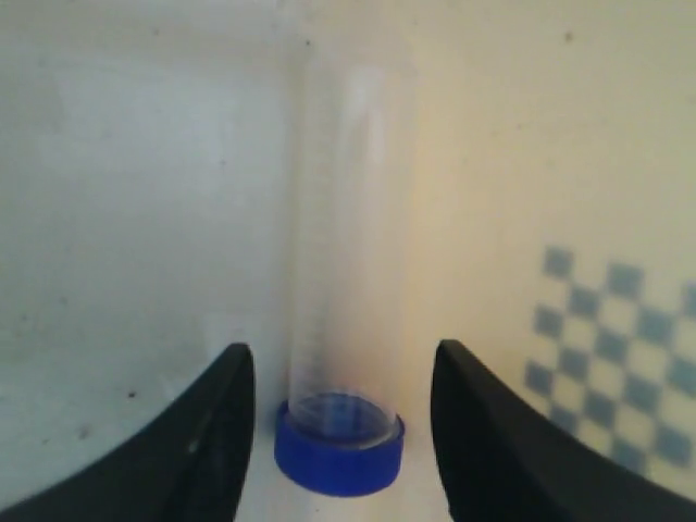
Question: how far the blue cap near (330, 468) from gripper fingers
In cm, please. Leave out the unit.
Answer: 2.6

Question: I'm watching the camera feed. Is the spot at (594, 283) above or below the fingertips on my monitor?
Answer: above

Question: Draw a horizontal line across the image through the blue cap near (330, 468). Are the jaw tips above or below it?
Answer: above

